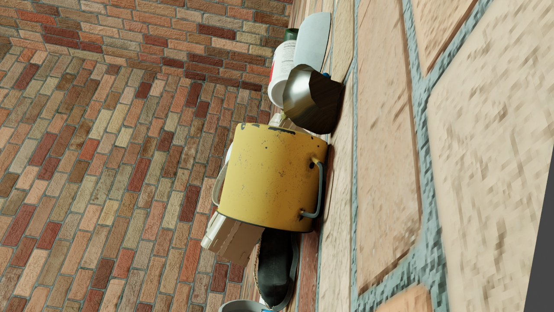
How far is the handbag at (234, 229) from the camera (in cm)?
55.1
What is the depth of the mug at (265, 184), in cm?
39.7
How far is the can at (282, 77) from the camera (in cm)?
70.1
